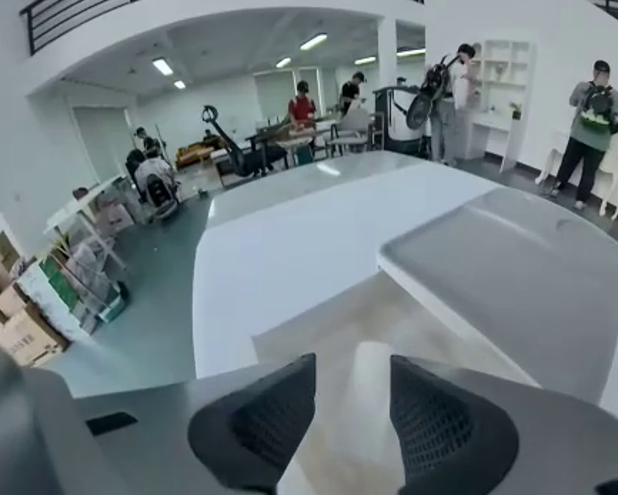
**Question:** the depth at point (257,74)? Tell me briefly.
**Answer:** 5.64 m.

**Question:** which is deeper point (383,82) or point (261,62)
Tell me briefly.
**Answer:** Looks like point (261,62).

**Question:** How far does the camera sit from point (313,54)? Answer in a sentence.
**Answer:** Its depth is about 5.00 m.

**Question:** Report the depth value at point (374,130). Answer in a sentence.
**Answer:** I'd say 2.75 m.

